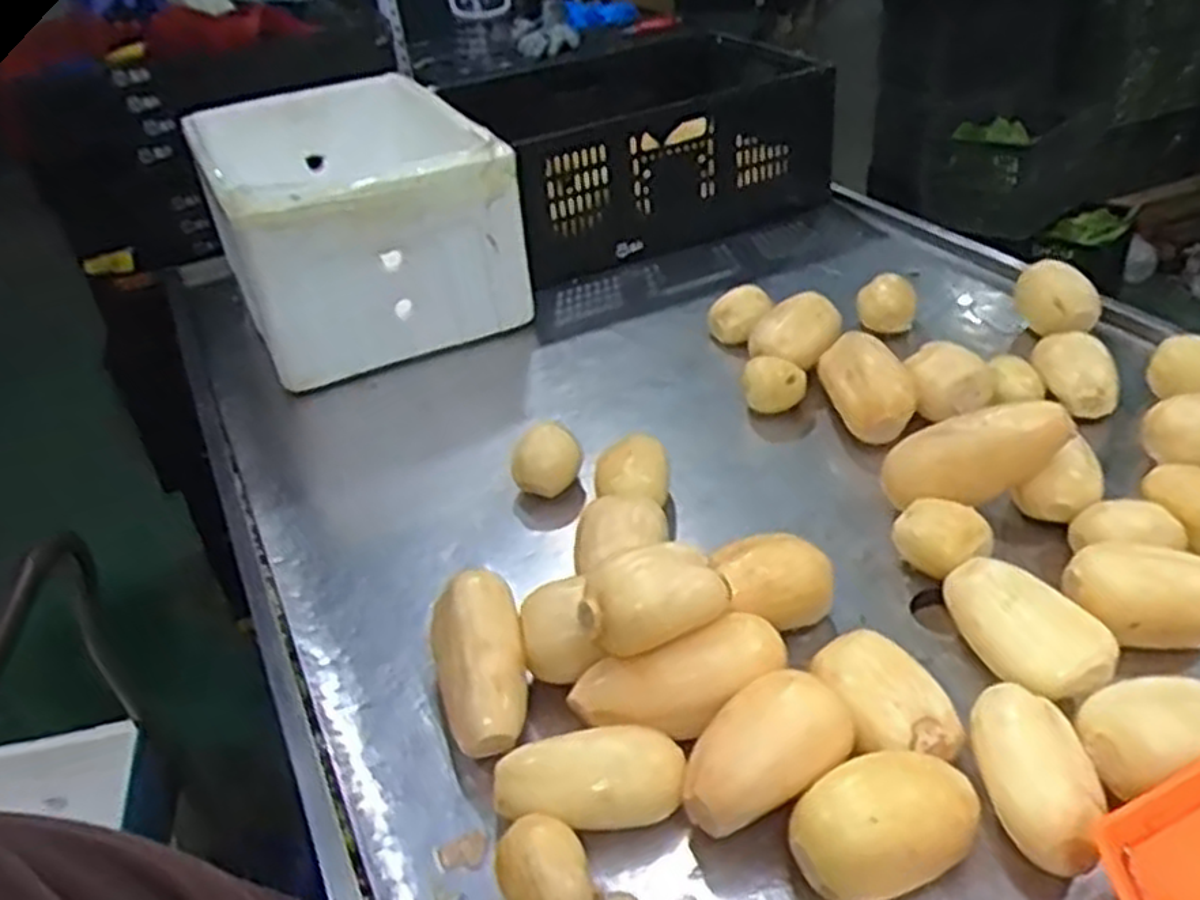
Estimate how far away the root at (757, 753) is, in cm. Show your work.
Edges: (685, 811), (839, 695)
Real size ≈ 13.7 cm
Apparent size = √((839 - 685)² + (811 - 695)²) = 193 px
Focal length ≈ 940 px
Depth = focal length × real size / apparent size = 940 × 13.7 / 193 = 66.7 cm
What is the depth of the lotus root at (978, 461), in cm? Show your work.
Edges: (885, 493), (1073, 420)
Real size ≈ 19.1 cm
Apparent size = √((1073 - 885)² + (493 - 420)²) = 202 px
Depth = focal length × real size / apparent size = 940 × 19.1 / 202 = 88.9 cm
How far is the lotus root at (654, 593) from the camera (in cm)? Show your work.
Edges: (583, 627), (712, 566)
Real size ≈ 11.0 cm
Apparent size = √((712 - 583)² + (627 - 566)²) = 143 px
Depth = focal length × real size / apparent size = 940 × 11.0 / 143 = 72.3 cm
